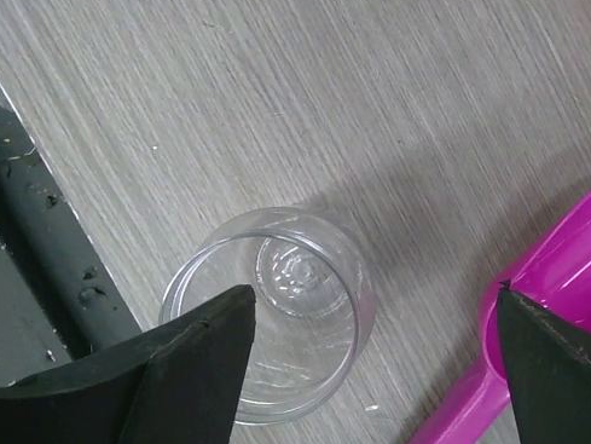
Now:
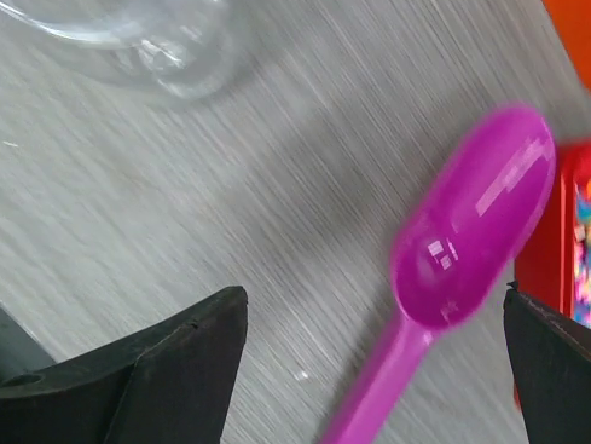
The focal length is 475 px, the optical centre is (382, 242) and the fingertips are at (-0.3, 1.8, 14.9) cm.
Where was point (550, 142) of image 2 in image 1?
out of view
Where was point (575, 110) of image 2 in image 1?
out of view
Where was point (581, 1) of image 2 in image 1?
out of view
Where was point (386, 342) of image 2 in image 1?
[463, 389]
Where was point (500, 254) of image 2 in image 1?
out of view
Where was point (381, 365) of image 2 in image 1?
[458, 412]
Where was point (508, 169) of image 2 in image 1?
out of view
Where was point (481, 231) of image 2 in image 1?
[579, 293]
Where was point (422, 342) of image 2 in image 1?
[502, 397]
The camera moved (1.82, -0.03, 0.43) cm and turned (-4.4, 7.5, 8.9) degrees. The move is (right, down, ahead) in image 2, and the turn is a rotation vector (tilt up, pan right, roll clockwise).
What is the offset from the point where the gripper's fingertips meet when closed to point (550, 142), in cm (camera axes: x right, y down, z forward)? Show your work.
Same point in image 1: out of view, so can't triangulate
Depth ≈ 23.4 cm
Right of the camera = (x - centre x) × depth / focal length = (550 - 382) × 23.4 / 475 = 8.3 cm
Down from the camera = (y - centre y) × depth / focal length = (142 - 242) × 23.4 / 475 = -4.9 cm
Offset = (right, down, depth) - fingertips = (8.3, -4.9, 23.4) - (-0.3, 1.8, 14.9) = (8.6, -6.7, 8.5) cm
Between the fingers? no
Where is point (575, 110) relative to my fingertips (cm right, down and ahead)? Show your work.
Same point in image 1: out of view, so can't triangulate
Depth ≈ 28.9 cm
Right of the camera ≈ 11.9 cm
Down from the camera ≈ -8.1 cm
Offset = (right, down, depth) - fingertips = (11.9, -8.1, 28.9) - (-0.3, 1.8, 14.9) = (12.2, -9.9, 14.0) cm
Between the fingers? no
